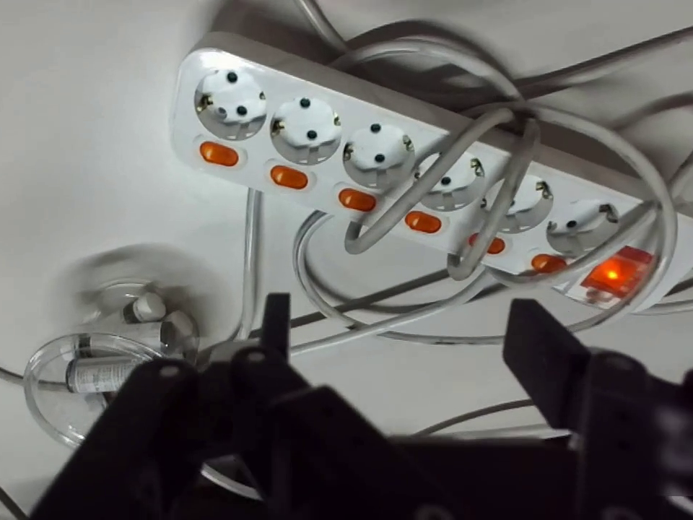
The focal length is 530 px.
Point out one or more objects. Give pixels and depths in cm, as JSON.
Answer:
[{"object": "larger red switch", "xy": [620, 272], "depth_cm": 33.0}]

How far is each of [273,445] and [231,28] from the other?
0.28 meters

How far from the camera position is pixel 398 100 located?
290mm

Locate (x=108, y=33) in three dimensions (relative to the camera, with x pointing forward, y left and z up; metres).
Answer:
(0.306, 0.142, 0.135)

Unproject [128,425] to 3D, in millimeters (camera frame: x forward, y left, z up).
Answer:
(92, 39, -30)

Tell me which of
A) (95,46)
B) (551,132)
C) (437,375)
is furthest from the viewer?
(437,375)

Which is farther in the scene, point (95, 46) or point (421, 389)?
point (421, 389)

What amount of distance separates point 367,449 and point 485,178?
24.0 cm

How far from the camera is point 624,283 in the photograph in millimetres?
333

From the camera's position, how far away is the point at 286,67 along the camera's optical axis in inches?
10.79

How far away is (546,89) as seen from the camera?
332mm

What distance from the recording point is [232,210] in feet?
1.21

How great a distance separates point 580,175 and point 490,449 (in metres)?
0.24

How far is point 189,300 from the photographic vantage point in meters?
0.40

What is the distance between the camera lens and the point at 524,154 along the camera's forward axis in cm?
28.4

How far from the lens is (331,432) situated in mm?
88

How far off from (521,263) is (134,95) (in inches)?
10.37

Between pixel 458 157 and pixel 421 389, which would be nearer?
pixel 458 157
